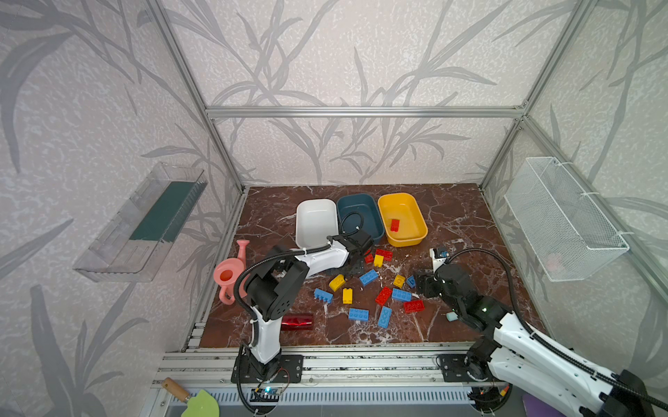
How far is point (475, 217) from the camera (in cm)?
111.9
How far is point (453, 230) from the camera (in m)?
1.07
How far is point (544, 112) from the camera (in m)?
0.90
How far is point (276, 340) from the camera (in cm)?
62.5
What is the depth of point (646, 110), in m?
0.59
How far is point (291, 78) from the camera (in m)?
0.89
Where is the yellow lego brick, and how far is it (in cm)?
(347, 294), 87.0 cm
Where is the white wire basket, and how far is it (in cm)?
(569, 243), 77.7 cm
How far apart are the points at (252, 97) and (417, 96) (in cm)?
60.4
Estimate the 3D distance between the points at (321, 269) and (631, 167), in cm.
79.4
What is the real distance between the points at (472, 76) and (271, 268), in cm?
90.0
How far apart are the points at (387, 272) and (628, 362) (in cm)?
65.1
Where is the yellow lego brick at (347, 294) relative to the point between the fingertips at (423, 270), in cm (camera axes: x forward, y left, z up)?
4.2, 24.6, -9.2
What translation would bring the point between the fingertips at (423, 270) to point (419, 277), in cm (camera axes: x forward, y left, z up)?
-9.4, 3.6, 0.2
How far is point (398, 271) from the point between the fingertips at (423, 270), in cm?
14.0
